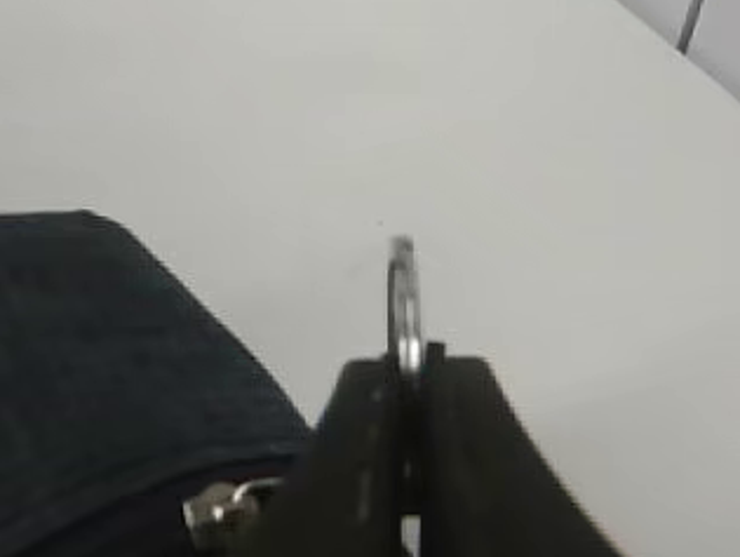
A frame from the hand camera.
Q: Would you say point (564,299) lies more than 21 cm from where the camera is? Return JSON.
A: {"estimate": true}
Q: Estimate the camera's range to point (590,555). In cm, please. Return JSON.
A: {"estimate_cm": 8.2}
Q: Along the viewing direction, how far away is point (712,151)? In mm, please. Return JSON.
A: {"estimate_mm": 461}
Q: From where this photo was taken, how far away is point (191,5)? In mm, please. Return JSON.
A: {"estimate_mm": 506}
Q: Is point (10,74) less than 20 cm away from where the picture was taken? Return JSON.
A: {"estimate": false}
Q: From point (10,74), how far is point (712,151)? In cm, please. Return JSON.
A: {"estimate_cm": 28.7}
